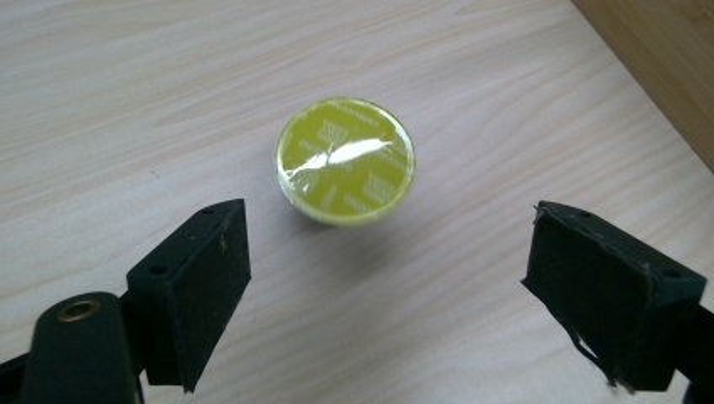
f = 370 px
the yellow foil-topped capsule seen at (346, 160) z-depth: 131 mm
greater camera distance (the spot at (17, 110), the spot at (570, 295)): The spot at (17, 110)
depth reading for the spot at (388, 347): 147 mm
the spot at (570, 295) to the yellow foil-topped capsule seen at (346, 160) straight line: 80 mm
